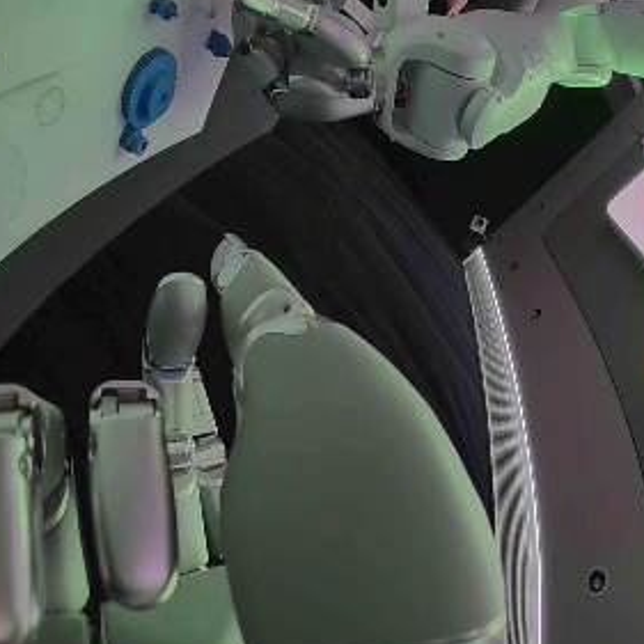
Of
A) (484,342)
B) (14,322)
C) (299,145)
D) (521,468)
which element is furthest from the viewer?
(484,342)

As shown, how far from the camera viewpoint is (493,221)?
110.18 inches

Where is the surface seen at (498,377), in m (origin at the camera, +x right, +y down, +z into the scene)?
(1.071, 0.226, 1.727)

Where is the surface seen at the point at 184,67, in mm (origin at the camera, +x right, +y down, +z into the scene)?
(-119, -202, 246)

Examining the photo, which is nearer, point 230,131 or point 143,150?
point 143,150

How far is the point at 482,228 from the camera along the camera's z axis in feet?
9.191

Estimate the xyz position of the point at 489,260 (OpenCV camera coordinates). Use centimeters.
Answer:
(149.7, -47.1, 261.1)

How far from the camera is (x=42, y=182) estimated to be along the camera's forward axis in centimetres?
15.3

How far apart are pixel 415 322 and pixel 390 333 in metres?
0.296

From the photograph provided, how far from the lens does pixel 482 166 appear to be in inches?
104.94

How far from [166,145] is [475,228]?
3.041m

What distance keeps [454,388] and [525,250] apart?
1426 mm

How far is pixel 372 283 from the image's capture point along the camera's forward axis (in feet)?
4.630

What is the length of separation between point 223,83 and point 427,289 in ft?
5.550

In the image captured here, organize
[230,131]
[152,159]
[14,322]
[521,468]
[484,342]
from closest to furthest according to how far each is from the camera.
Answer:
[14,322] → [152,159] → [230,131] → [521,468] → [484,342]

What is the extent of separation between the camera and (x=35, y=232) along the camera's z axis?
0.173 metres

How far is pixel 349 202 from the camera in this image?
1.682 metres

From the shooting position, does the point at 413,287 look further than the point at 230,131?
Yes

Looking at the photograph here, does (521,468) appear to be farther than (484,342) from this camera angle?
No

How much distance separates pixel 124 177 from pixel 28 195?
13.5cm

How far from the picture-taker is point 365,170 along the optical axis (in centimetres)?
219.0

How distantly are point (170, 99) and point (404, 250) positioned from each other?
5.895 feet

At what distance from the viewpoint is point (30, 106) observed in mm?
113
